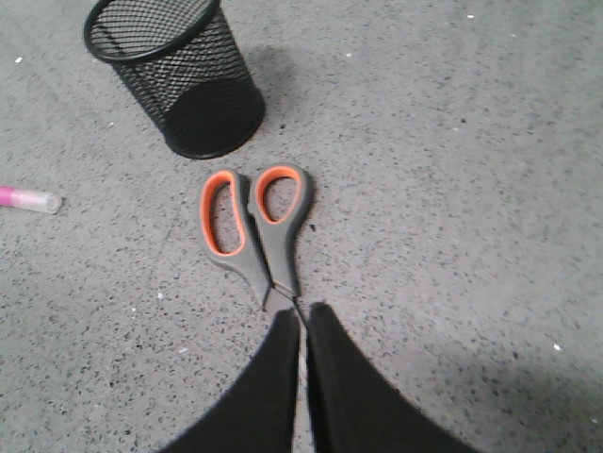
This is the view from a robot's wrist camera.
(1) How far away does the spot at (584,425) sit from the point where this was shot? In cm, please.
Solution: 20.0 centimetres
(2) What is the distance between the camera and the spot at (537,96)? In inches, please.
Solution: 11.8 inches
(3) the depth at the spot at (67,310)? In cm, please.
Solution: 29.4 centimetres
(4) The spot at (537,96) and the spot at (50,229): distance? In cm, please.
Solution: 34.4 centimetres
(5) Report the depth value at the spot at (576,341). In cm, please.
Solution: 21.8 centimetres
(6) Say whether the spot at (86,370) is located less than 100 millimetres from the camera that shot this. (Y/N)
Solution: N
